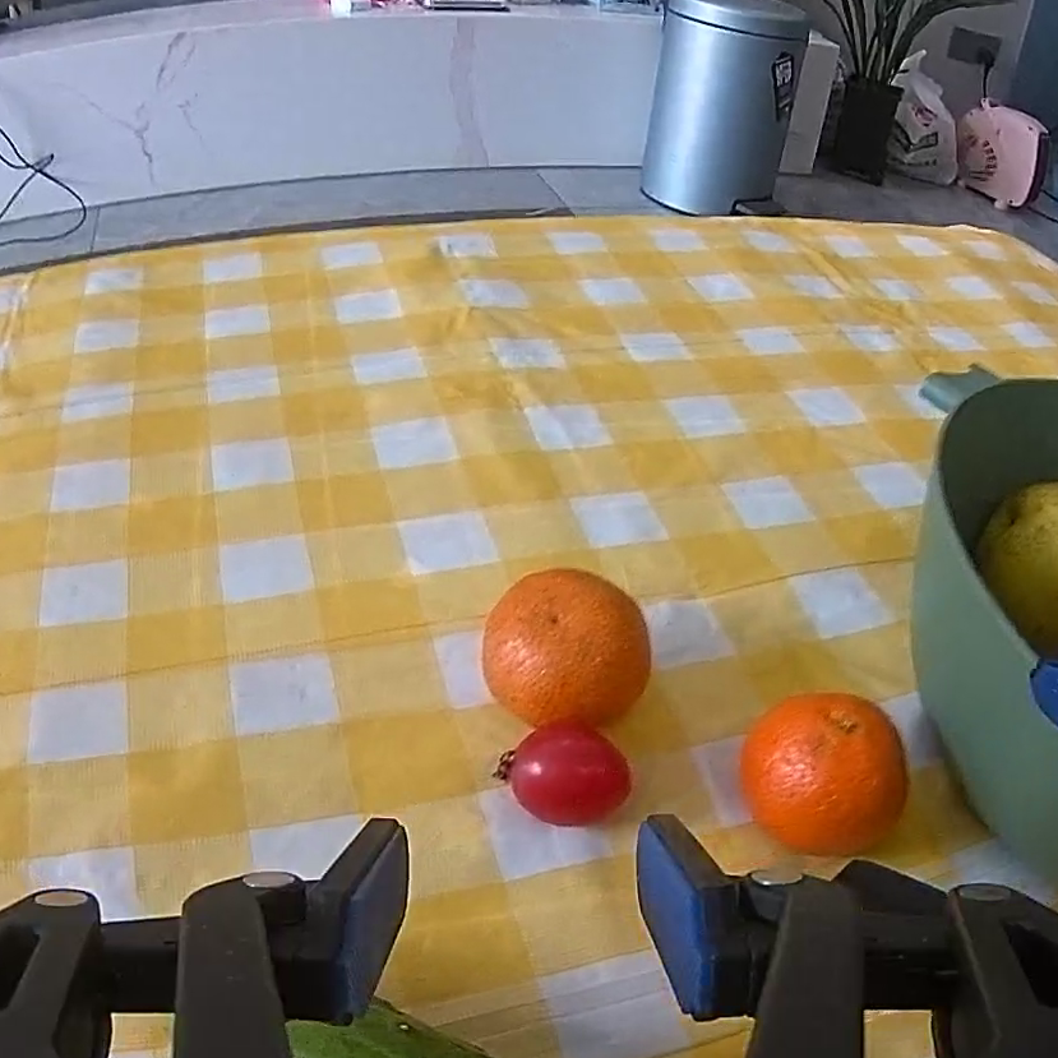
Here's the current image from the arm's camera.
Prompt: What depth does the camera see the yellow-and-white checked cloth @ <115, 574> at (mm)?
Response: About 304 mm

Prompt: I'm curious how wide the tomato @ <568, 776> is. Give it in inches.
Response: About 1.1 in

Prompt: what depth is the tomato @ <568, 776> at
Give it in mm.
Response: About 241 mm

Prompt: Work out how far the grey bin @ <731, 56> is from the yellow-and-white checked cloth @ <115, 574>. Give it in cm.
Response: About 146.7 cm

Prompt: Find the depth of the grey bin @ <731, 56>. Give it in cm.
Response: About 135.1 cm

